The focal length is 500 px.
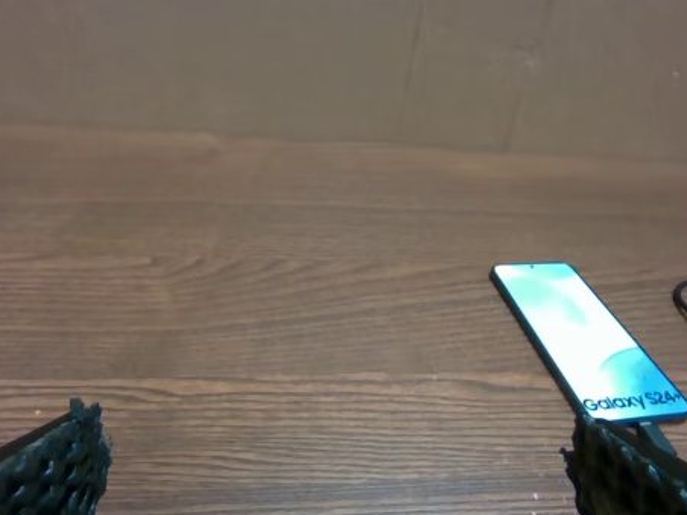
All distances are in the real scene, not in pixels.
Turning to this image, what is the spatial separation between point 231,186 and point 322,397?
0.271 metres

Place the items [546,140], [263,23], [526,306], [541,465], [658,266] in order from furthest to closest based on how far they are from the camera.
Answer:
[546,140], [263,23], [658,266], [526,306], [541,465]

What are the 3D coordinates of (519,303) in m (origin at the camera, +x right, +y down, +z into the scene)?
(0.134, 0.035, 0.378)

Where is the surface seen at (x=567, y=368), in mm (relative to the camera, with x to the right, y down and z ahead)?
(150, 74, 328)

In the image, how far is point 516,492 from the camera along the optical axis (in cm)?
26.0

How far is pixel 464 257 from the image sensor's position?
434 millimetres

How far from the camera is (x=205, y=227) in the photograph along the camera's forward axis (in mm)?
431

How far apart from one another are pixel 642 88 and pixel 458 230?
362 mm

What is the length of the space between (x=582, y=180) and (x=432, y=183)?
19.7 cm

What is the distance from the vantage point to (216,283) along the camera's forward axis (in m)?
0.374

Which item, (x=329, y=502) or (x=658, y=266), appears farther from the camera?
(x=658, y=266)

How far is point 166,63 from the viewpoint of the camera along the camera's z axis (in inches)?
21.76

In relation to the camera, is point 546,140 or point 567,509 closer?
point 567,509

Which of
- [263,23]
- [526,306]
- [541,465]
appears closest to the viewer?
[541,465]

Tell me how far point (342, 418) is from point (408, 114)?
0.432m

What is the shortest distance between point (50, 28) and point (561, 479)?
0.619 meters

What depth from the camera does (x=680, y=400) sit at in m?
0.311

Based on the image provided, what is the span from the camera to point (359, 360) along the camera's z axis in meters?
0.325

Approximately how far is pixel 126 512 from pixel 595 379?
11.26 inches

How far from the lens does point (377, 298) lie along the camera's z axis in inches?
14.87

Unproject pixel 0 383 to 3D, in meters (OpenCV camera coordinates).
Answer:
(-0.199, 0.073, 0.282)

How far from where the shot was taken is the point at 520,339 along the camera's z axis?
1.172ft
